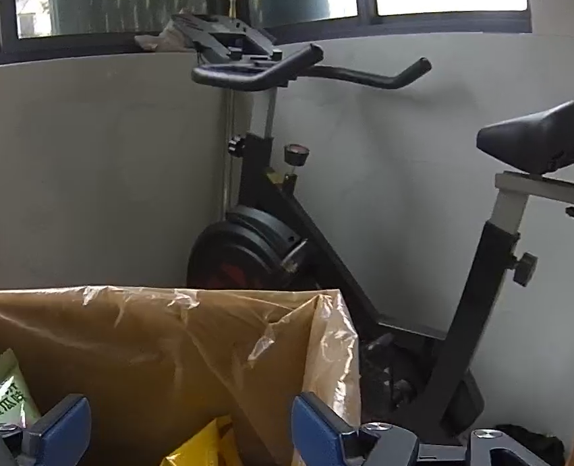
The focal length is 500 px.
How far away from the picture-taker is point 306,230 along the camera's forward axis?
106.3cm

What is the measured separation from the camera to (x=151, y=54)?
1282mm

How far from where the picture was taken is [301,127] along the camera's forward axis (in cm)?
136.8

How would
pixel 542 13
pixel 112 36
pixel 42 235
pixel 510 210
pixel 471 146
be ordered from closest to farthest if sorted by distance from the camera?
pixel 510 210, pixel 542 13, pixel 471 146, pixel 42 235, pixel 112 36

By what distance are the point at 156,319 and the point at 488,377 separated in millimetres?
1014

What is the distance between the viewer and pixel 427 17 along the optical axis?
45.90 inches

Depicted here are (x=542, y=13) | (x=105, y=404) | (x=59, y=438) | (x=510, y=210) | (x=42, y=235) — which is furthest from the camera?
(x=42, y=235)

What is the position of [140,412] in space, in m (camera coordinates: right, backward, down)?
(-0.092, -0.302, 0.116)

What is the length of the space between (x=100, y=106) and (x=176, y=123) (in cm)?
23.3

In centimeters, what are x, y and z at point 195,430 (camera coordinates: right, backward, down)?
(-5.5, -29.8, 12.4)

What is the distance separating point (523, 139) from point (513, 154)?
39mm

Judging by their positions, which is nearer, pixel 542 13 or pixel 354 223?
pixel 542 13

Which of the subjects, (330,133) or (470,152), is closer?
(470,152)

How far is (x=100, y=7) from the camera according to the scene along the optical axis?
4.445 ft

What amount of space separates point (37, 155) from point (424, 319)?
101.4 cm

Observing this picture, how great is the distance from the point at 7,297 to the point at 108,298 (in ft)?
0.26

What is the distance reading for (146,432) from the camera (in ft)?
0.99

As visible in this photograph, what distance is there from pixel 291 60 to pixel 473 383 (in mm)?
689

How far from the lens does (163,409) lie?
300 millimetres

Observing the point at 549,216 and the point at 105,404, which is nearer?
the point at 105,404

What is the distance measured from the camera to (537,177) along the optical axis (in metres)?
0.71

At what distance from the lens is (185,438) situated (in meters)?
0.30

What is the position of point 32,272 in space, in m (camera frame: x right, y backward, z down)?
(-0.619, -1.128, 0.091)
